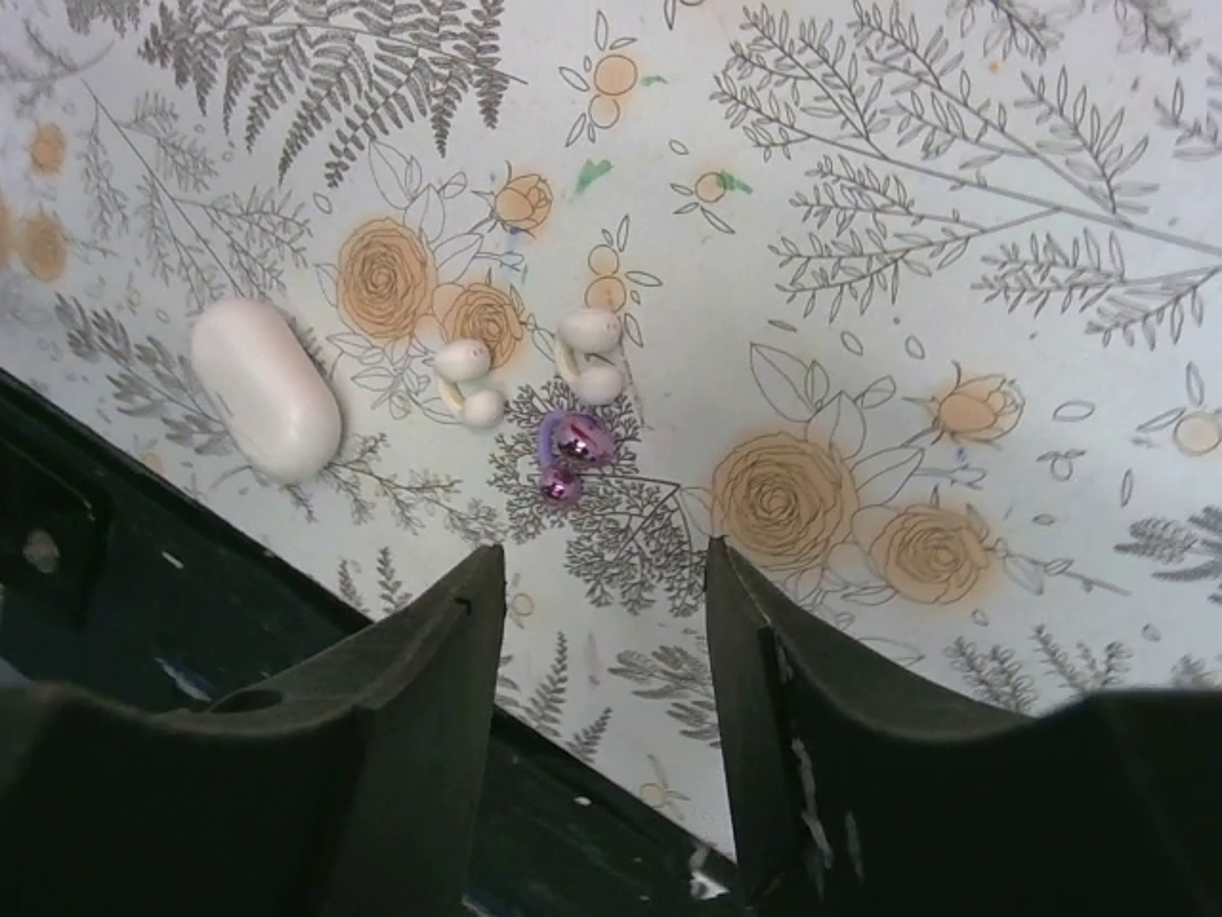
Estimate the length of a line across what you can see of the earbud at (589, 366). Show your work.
Real size ≈ 2.6 cm
Edge pixels: (586, 309), (592, 403)
Apparent size = sqrt((592 - 586)^2 + (403 - 309)^2) = 94 px
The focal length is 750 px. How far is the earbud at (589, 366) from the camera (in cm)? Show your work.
Depth = focal length * real size / apparent size = 750 * 2.6 / 94 = 20.7 cm
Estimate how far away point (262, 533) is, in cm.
28.5
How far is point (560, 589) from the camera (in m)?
0.240
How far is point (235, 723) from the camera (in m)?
0.062
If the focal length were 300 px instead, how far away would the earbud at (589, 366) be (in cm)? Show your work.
Depth = focal length * real size / apparent size = 300 * 2.6 / 94 = 8.3 cm
